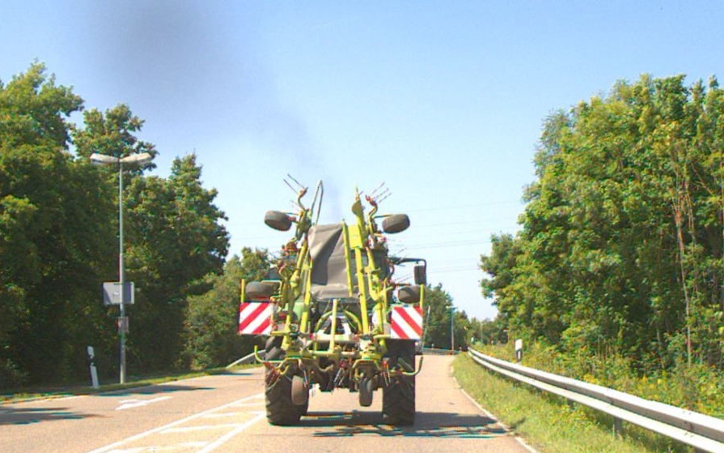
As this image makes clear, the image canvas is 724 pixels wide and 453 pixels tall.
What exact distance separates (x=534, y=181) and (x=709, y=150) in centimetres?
1149

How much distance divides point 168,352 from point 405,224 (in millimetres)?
45111

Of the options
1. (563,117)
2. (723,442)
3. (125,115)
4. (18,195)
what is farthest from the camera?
(125,115)

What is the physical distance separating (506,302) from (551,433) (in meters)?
54.1

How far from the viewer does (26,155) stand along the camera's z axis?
39.8 m

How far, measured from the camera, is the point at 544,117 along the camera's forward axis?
4703 cm

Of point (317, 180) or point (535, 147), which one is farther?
point (535, 147)

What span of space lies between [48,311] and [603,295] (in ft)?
62.3

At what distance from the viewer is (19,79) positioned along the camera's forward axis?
43.4m

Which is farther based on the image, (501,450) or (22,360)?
(22,360)

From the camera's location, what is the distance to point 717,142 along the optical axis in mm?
35670

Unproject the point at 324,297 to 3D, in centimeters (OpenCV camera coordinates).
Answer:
(-49, 89, 1732)

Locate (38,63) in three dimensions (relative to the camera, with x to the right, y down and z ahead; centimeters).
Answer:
(-1090, -520, 4473)

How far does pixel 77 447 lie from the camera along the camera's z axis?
1612cm

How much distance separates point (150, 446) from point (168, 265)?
4433cm

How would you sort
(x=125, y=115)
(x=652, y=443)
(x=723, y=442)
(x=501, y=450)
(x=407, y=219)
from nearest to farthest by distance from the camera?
(x=723, y=442) → (x=652, y=443) → (x=501, y=450) → (x=407, y=219) → (x=125, y=115)

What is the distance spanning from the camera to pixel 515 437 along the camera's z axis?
17.7 meters

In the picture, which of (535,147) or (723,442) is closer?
(723,442)

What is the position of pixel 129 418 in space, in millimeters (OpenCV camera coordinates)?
(-3796, 2981, 21272)

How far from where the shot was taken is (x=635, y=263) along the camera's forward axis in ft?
130

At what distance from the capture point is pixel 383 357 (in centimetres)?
1802

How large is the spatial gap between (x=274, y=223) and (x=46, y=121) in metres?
27.4

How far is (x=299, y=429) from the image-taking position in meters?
19.1
